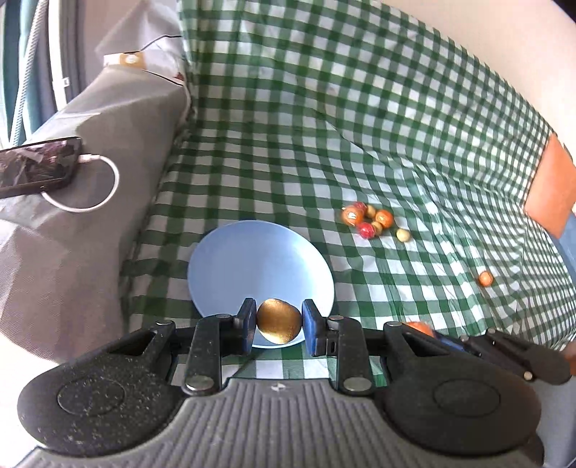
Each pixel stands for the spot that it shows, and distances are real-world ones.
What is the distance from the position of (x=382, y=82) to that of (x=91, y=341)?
0.79 meters

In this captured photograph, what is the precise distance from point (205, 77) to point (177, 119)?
163 millimetres

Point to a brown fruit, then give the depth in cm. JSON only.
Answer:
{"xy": [278, 325], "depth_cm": 12.8}

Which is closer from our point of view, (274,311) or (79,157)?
(274,311)

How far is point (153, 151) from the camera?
36.4 centimetres

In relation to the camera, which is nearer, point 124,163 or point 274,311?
point 274,311

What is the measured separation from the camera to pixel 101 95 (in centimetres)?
29.6

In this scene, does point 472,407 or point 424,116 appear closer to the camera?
point 472,407

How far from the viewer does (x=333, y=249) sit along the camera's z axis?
44.3cm

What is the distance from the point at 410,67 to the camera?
21.83 inches

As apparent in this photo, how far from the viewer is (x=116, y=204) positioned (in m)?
0.26

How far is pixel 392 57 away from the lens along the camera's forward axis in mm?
536

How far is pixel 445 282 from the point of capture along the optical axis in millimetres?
455

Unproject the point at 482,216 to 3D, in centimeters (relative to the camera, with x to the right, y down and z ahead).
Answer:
(63.8, -7.5, 66.6)

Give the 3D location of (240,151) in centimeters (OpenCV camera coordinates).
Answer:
(-8.7, -19.2, 55.2)

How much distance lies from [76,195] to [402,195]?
0.64 meters

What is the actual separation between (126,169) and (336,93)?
0.54 meters

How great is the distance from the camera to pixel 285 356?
30.9 centimetres
